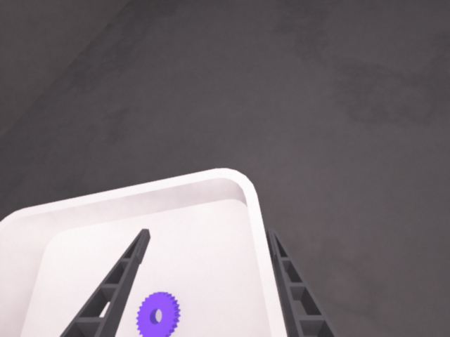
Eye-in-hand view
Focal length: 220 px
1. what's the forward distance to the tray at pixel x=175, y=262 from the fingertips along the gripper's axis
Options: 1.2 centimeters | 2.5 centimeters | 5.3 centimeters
1.2 centimeters
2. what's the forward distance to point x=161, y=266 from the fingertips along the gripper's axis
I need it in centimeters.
1.1 centimeters
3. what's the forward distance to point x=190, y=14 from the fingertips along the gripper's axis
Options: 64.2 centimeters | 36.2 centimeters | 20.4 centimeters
36.2 centimeters
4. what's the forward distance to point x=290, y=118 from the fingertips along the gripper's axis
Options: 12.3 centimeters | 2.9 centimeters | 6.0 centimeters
12.3 centimeters
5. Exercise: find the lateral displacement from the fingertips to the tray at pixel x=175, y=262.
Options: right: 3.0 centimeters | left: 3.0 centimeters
left: 3.0 centimeters
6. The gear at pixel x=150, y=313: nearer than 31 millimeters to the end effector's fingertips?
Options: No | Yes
No
